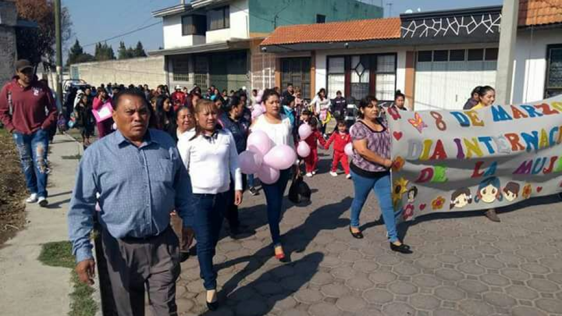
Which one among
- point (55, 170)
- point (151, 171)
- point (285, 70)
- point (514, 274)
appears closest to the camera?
point (151, 171)

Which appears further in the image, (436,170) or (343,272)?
(436,170)

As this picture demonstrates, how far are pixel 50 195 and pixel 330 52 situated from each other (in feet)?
47.5

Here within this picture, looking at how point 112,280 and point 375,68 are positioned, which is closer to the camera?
point 112,280

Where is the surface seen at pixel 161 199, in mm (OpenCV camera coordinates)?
(-759, 266, 2857)

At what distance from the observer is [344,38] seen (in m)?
18.1

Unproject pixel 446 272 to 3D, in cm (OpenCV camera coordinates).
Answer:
(171, 118, 466)

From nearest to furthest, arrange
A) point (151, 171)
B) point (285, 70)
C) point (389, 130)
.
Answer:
point (151, 171) < point (389, 130) < point (285, 70)

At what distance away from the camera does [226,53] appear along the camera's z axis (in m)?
26.8

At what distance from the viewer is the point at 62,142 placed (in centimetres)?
1293

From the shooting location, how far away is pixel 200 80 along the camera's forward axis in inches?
1153

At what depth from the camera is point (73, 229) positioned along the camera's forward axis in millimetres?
2674

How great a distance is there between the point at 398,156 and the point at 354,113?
35.2ft

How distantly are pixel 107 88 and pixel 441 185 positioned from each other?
2365cm

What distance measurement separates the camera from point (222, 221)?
4535 millimetres

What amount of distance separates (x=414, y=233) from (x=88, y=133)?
1087 cm

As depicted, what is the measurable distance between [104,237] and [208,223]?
1315mm

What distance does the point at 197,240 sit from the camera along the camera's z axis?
4.04 m

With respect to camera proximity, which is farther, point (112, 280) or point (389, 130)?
point (389, 130)

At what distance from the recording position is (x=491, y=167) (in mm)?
6285

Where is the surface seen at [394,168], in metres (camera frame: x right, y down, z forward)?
(1.40, 0.13, 5.58)

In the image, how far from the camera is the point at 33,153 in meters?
6.38

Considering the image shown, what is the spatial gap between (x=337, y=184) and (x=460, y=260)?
154 inches
